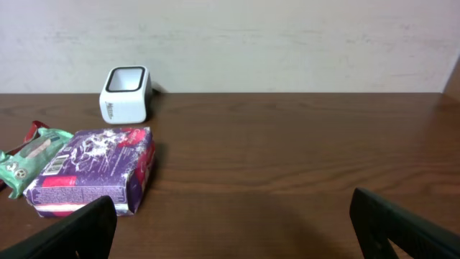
Fingertips: closer than 500 millimeters to the purple package at <99, 166>? Write 1 for yes and 0 for no.
Answer:
1
Tell me the gap between the fingertips and the mint-green pouch at <23, 165>. Roughly is fine. Tell me briefly.
Answer:
The mint-green pouch at <23, 165> is 359 millimeters away.
